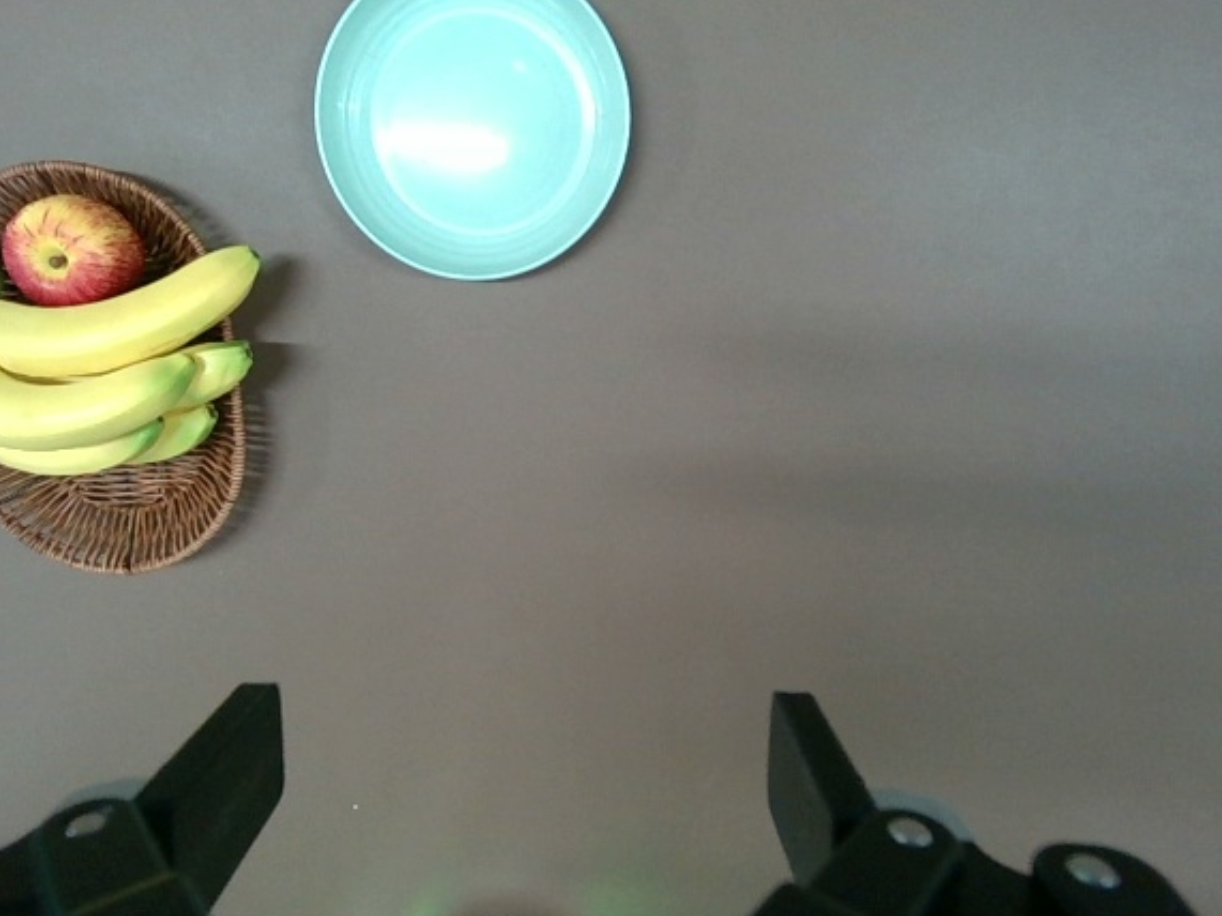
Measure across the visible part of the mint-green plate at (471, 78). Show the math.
Actual span ≈ 19.6 cm
Edge pixels: (317, 114), (630, 114)
Span in the image = 630 - 317 = 313 px
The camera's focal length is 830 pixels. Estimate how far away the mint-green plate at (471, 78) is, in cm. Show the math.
Distance from the camera = focal length × actual span / span in the image = 830 × 19.6 / 313 = 52.0 cm
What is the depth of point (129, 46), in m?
0.53
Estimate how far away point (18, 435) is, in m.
0.48
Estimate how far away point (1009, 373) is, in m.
0.57
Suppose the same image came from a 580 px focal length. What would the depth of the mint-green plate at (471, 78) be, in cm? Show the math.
Distance from the camera = focal length × actual span / span in the image = 580 × 19.6 / 313 = 36.3 cm
